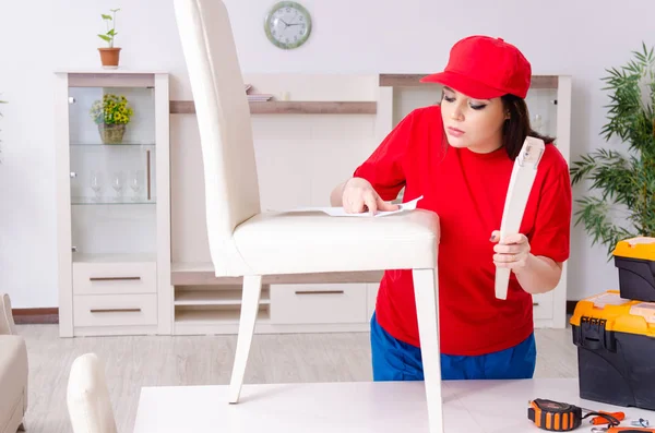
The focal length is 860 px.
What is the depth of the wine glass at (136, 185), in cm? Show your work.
Edges: (135, 169), (137, 201)
True size ≈ 17.7 cm
Size in pixels = √((137 - 135)² + (201 - 169)²) = 32 px
Depth = focal length × true size / size in pixels = 860 × 17.7 / 32 = 475.7 cm
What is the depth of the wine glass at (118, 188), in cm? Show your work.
Edges: (118, 171), (118, 201)
True size ≈ 17.1 cm
Size in pixels = 201 - 171 = 30 px
Depth = focal length × true size / size in pixels = 860 × 17.1 / 30 = 490.2 cm
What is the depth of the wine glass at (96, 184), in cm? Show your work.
Edges: (95, 170), (96, 201)
True size ≈ 17.3 cm
Size in pixels = √((96 - 95)² + (201 - 170)²) = 31 px
Depth = focal length × true size / size in pixels = 860 × 17.3 / 31 = 479.9 cm
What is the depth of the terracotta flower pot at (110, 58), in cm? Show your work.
Edges: (98, 49), (120, 49)
True size ≈ 12.6 cm
Size in pixels = 120 - 98 = 22 px
Depth = focal length × true size / size in pixels = 860 × 12.6 / 22 = 492.5 cm
